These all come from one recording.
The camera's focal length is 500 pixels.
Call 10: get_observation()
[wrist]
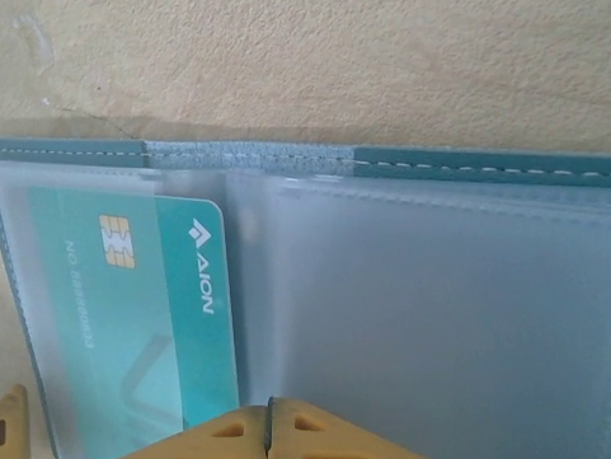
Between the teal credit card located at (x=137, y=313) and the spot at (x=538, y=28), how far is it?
8.6 cm.

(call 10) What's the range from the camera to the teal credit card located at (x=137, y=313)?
10.3 cm.

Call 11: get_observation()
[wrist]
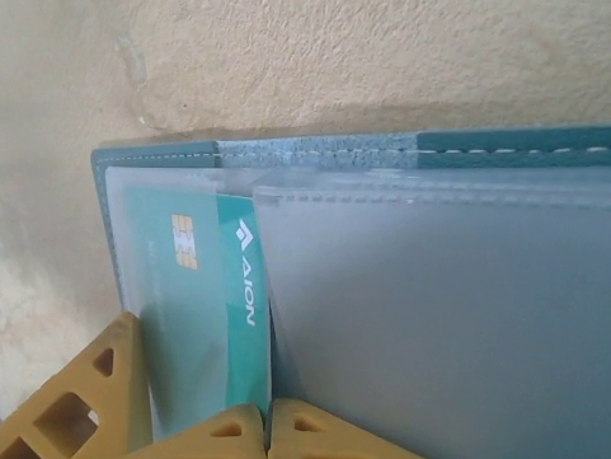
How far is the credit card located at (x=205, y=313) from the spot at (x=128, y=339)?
2.7 cm.

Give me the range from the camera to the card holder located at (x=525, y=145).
5.9 cm.

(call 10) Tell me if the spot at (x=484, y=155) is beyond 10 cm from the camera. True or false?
False.

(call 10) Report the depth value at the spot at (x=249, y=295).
9.1 cm.

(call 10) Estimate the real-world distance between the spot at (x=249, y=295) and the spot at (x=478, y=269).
3.9 cm.

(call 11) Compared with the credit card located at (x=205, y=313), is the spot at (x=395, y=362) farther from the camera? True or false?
False.

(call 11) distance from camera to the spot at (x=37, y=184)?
17.7 cm.

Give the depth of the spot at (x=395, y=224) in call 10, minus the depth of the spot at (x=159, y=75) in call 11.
-3.0 cm.

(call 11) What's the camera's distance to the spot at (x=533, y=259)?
5.9 cm.

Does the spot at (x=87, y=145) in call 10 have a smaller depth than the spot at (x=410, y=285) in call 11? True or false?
False.

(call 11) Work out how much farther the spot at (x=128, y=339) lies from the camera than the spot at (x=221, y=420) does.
3.4 cm.

